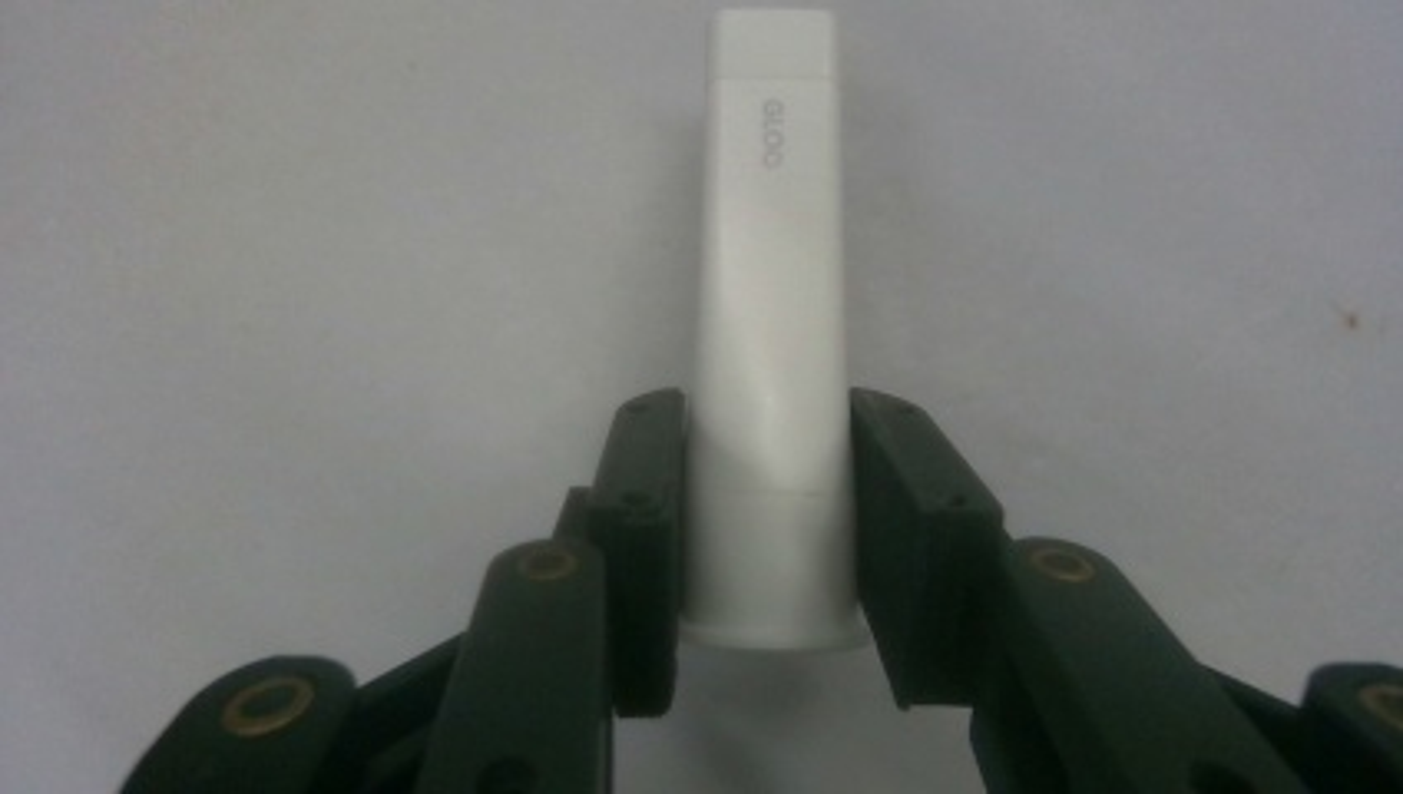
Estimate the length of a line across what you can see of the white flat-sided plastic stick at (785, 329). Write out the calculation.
True size ≈ 1.6 cm
Opposite edges: (699, 329), (842, 329)
Size in the image = 842 - 699 = 143 px
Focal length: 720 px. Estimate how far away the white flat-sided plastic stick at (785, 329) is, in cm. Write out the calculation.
Depth = focal length * true size / size in the image = 720 * 1.6 / 143 = 8.1 cm
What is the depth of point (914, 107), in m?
0.13
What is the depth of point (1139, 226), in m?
0.13
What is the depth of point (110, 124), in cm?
13.4
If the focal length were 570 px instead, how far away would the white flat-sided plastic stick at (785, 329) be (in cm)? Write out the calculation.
Depth = focal length * true size / size in the image = 570 * 1.6 / 143 = 6.4 cm
